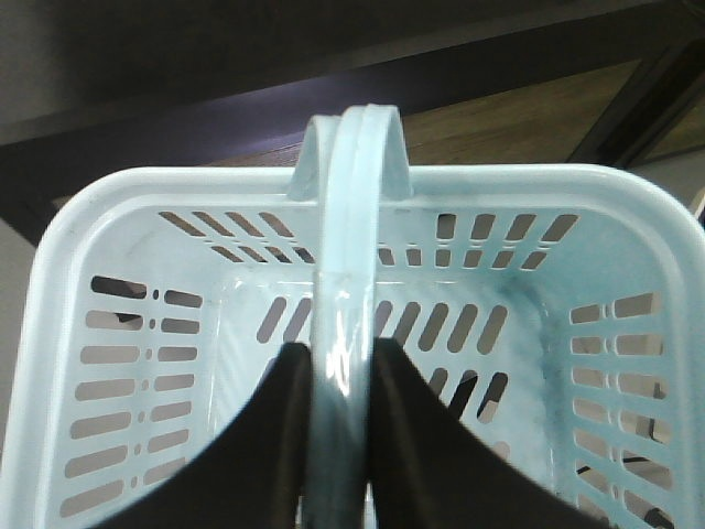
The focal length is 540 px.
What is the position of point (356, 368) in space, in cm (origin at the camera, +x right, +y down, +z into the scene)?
(0.4, 2.7, 11.3)

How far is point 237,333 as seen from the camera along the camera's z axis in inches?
13.93

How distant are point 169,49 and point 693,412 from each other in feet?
2.25

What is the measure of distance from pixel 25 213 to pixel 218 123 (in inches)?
11.40

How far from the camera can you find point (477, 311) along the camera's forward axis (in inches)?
13.02

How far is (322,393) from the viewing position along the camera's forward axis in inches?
4.42

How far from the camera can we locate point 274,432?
0.08 m

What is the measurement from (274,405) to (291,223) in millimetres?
181

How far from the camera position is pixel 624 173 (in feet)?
0.63

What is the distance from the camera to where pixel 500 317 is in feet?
1.08

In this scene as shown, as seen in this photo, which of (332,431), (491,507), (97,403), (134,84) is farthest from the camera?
(134,84)

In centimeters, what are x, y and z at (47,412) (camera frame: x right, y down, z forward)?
(-12.1, 7.2, 23.0)

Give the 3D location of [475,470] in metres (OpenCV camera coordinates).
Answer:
(0.018, 0.030, 0.072)

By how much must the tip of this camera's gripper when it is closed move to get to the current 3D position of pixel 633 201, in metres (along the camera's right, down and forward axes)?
(0.106, -0.044, 0.075)

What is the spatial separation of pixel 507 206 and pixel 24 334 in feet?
0.65

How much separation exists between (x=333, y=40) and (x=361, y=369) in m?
0.67

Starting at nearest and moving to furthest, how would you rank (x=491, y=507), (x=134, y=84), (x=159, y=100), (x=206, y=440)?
(x=491, y=507) → (x=206, y=440) → (x=159, y=100) → (x=134, y=84)

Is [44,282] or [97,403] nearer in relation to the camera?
[44,282]

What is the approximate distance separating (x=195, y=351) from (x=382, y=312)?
0.389 ft

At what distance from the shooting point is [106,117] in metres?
0.57

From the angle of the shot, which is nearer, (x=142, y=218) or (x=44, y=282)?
(x=44, y=282)

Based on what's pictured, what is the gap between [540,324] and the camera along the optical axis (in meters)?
0.33

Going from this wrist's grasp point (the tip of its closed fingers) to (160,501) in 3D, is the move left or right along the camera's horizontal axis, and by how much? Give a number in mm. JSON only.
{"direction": "left", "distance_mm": 21}

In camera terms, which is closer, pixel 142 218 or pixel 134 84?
pixel 142 218

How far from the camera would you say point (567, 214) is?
0.22 meters

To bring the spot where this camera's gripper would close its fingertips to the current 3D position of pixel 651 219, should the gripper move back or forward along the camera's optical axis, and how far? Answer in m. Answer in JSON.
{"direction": "forward", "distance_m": 0.075}

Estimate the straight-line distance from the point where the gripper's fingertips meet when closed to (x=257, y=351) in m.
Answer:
0.24
